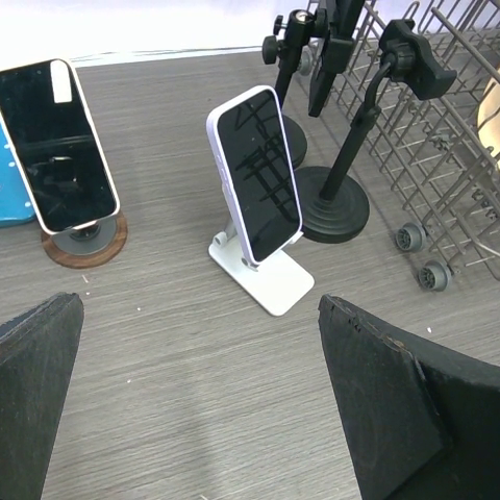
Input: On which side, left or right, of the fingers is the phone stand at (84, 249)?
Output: left
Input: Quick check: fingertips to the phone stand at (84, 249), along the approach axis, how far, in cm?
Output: 20.0 cm
